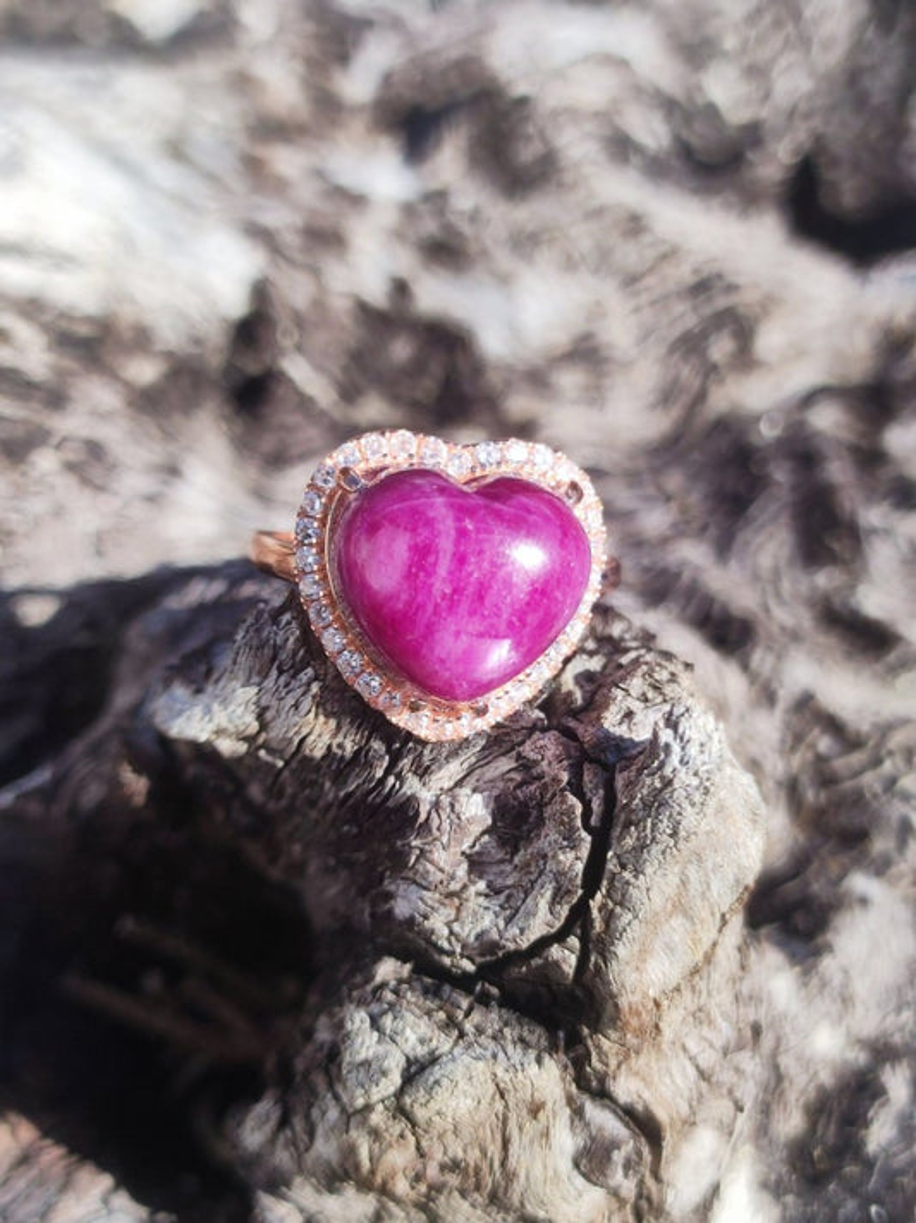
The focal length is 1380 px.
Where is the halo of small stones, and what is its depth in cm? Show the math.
Position in the image: (463, 471)
Opposite edges: (404, 729), (456, 444)
Size in pixels = √((456 - 404)² + (729 - 444)²) = 290 px
Actual size ≈ 1.5 cm
Distance = focal length · actual size / size in pixels = 1380 · 1.5 / 290 = 7.1 cm
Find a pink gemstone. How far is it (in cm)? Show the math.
Position in the image: (461, 578)
Opposite edges: (337, 562), (583, 591)
Size in pixels = √((583 - 337)² + (591 - 562)²) = 248 px
Actual size ≈ 1.2 cm
Distance = focal length · actual size / size in pixels = 1380 · 1.2 / 248 = 6.7 cm
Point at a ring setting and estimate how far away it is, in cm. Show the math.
Position in the image: (445, 574)
Opposite edges: (253, 547), (597, 595)
Size in pixels = √((597 - 253)² + (595 - 547)²) = 347 px
Actual size ≈ 1.7 cm
Distance = focal length · actual size / size in pixels = 1380 · 1.7 / 347 = 6.8 cm
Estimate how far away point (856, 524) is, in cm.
7.7
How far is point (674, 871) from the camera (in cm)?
6.0
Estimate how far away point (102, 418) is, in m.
0.08
